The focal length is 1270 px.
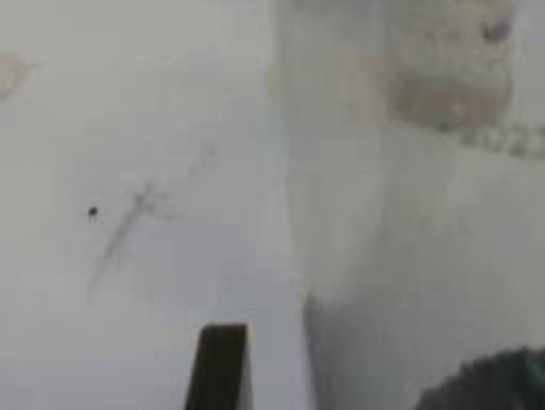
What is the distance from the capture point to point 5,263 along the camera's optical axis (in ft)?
1.06

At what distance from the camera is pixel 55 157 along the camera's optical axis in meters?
0.35

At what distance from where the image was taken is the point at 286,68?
0.34 m

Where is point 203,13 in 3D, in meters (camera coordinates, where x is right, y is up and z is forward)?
(-0.021, 0.059, 0.391)

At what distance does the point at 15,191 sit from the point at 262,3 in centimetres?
10.2

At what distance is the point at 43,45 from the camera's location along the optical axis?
0.39m

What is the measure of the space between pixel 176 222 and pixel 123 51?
77 mm

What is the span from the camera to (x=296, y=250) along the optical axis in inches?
12.23

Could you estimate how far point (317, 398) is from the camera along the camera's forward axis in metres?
0.27

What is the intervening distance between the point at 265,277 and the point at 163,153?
0.184 feet

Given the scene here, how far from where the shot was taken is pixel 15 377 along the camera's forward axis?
0.968 feet

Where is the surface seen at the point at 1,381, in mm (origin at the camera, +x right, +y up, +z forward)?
(-62, -40, 294)

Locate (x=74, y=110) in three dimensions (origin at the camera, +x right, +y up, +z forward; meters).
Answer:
(-0.056, 0.027, 0.362)

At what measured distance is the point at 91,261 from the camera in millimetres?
320

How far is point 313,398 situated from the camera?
0.28m
